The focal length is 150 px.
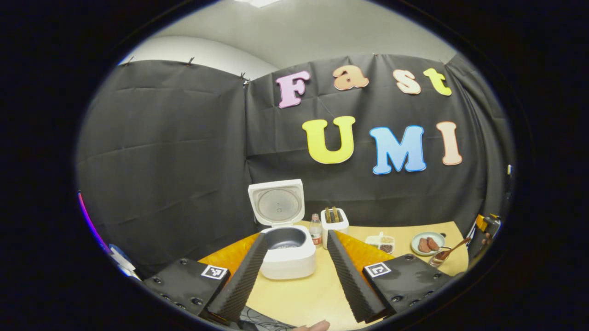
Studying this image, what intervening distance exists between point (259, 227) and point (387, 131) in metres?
1.39

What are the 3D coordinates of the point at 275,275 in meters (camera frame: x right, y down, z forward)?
(-0.085, 0.504, 0.450)

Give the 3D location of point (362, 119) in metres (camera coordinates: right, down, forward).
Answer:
(0.433, -0.358, 0.834)

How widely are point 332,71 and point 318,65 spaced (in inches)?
5.86

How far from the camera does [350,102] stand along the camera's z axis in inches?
33.74

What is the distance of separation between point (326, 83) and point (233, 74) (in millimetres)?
933

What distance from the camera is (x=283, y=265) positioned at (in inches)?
17.40

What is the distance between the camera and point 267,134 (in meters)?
1.18

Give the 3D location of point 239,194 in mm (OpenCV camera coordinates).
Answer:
(-469, 252, 1140)

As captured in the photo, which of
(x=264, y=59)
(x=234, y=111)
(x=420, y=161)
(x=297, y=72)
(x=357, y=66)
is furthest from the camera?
(x=264, y=59)

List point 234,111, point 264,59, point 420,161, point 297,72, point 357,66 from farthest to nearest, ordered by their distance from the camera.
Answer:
point 264,59 > point 234,111 > point 297,72 > point 357,66 > point 420,161

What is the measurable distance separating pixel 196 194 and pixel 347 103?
123.0cm

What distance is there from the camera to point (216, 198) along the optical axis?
3.099 ft

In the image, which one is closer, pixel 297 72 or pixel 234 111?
pixel 297 72

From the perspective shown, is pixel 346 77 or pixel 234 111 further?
pixel 234 111

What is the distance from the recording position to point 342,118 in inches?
35.22

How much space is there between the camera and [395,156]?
75.0 centimetres

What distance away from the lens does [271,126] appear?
45.46 inches

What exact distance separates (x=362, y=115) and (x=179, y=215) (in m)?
1.38

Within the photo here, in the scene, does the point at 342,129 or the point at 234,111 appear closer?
the point at 342,129

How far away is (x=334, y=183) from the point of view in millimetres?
981

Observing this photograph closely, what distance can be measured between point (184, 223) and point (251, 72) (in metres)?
2.55

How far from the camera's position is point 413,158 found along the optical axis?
688mm
